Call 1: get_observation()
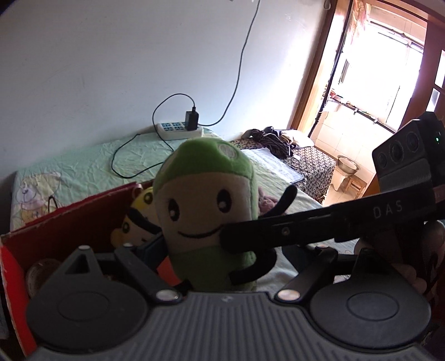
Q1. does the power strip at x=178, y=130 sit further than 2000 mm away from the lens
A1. no

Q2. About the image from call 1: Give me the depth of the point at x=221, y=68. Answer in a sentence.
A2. The point at x=221, y=68 sits about 791 mm away.

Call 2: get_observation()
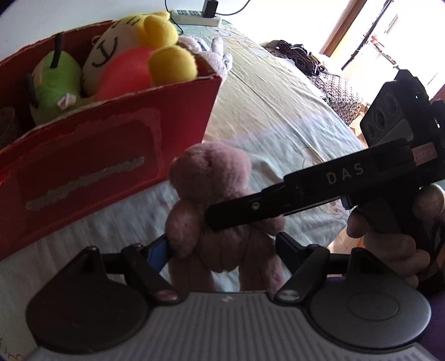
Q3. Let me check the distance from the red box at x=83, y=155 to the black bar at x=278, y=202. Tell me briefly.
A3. Best guess: 134 mm.

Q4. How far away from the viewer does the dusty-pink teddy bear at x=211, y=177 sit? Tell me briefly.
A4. Depth: 138 mm.

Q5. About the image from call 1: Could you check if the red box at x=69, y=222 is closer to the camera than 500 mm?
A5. yes

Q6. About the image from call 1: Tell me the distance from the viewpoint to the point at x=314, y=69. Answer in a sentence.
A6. It's roughly 1278 mm from the lens.

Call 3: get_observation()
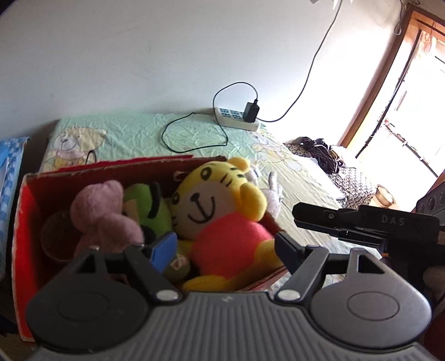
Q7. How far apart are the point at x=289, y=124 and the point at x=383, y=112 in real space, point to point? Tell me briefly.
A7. About 1087 mm.

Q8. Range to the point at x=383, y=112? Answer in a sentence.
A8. It's roughly 1325 mm from the lens.

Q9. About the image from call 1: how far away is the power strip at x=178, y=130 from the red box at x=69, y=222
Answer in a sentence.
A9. That's roughly 563 mm.

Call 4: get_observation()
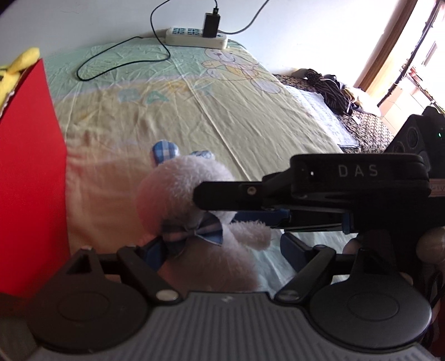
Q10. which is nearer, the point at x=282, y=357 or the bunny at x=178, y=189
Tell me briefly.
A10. The point at x=282, y=357, I think.

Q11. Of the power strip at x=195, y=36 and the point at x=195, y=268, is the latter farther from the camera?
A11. no

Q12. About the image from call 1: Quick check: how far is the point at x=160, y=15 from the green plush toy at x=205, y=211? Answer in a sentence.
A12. My estimate is 695 mm.

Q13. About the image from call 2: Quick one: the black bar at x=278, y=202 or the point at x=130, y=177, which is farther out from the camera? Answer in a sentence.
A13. The point at x=130, y=177 sits farther back.

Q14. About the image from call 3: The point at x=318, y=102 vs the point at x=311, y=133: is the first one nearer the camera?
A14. yes

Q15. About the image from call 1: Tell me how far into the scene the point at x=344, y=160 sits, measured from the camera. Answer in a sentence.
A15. I'd say 2306 mm.

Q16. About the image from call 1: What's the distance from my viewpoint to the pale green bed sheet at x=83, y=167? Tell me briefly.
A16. Looks like 484 mm.

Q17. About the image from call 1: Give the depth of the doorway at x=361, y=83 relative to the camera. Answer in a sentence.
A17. The doorway at x=361, y=83 sits about 1876 mm away.

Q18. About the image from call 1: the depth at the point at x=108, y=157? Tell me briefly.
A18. Approximately 547 mm.

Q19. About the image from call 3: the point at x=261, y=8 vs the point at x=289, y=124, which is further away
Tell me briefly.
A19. Probably the point at x=289, y=124.

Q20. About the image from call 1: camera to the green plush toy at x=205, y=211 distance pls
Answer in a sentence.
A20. It's roughly 110 mm from the lens.

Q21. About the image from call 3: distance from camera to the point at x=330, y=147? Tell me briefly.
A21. Looks like 1258 mm.

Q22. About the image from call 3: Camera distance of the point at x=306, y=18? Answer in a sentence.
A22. Its depth is about 587 mm.

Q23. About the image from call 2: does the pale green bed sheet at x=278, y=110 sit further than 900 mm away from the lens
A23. no

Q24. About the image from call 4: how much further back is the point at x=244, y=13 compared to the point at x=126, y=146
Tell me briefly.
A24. Something like 266 mm.

